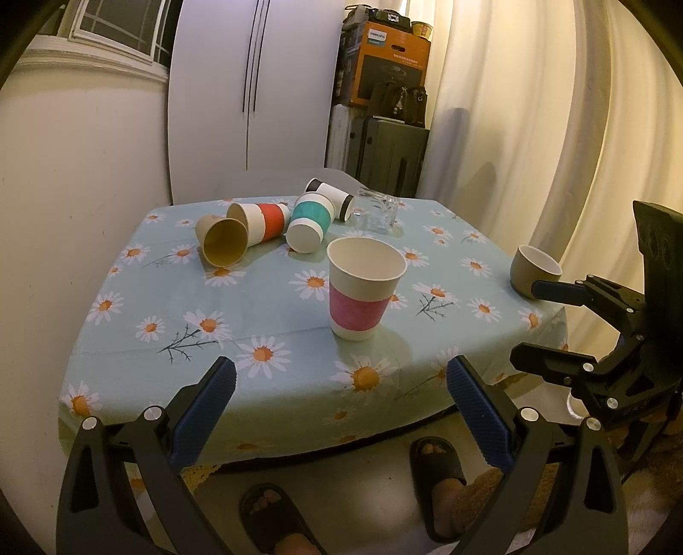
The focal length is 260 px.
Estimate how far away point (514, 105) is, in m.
0.71
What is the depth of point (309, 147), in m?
1.50
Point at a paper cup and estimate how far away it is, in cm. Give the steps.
Location: (366, 268)
Opposite edges: (366, 237), (370, 336)
Apparent size = sqrt((370 - 366)^2 + (336 - 237)^2) = 99 px
Actual size: about 10.3 cm
Depth = focal length * actual size / apparent size = 260 * 10.3 / 99 = 27.1 cm
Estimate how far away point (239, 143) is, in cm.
132.7
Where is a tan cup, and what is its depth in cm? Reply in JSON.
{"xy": [532, 264], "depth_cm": 35.3}
